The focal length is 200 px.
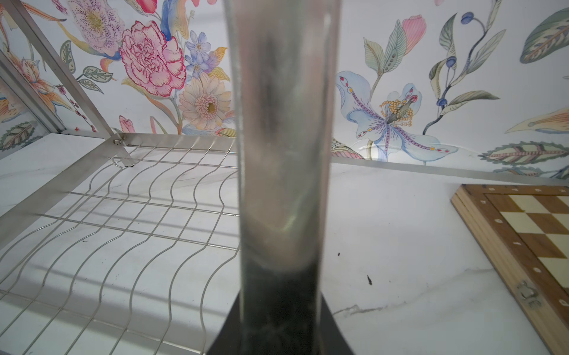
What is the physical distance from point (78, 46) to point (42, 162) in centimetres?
26.1

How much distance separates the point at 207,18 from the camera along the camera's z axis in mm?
332

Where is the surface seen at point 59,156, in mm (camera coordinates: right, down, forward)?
(-513, -26, 468)

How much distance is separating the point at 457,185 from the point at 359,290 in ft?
0.751

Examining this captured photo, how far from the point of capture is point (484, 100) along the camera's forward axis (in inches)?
11.61

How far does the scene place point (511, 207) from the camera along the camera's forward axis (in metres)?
0.234

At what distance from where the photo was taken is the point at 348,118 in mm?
371

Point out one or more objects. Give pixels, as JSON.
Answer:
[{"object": "wooden chessboard", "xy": [530, 240]}]

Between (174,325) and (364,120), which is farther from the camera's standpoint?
(364,120)

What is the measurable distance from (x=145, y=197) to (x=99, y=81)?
1.116 ft

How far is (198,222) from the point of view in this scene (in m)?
0.286

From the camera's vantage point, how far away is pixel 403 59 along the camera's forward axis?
295 millimetres

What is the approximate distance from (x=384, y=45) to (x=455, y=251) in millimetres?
272

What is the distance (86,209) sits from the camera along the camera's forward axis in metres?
0.332

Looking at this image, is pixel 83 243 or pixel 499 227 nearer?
pixel 499 227

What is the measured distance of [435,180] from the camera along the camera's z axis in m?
0.315

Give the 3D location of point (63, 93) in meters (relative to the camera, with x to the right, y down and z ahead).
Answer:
(-0.570, -0.188, 0.529)

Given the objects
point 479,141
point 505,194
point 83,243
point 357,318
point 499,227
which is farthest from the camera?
point 479,141
